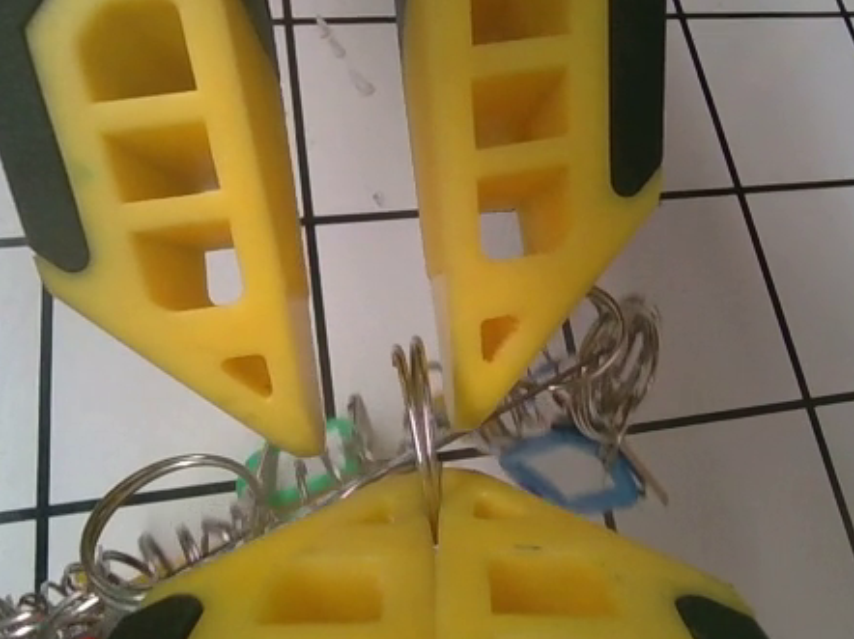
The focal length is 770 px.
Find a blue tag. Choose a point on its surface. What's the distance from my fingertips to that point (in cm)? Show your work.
Where the fingertips would meet: pixel (435, 517), depth ≈ 9.3 cm
Blue tag: pixel (538, 464), depth ≈ 29.1 cm
Ahead = object depth - fingertip depth = 29.1 - 9.3 = 19.8 cm
Right of the fingertips ≈ 4.3 cm
Down from the fingertips ≈ 5.3 cm
Total distance = sqrt(ahead^2 + right^2 + down^2) = sqrt(19.8^2 + 4.3^2 + 5.3^2) = 20.9 cm
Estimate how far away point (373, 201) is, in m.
0.320
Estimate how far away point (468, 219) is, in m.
0.086
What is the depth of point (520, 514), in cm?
7.8
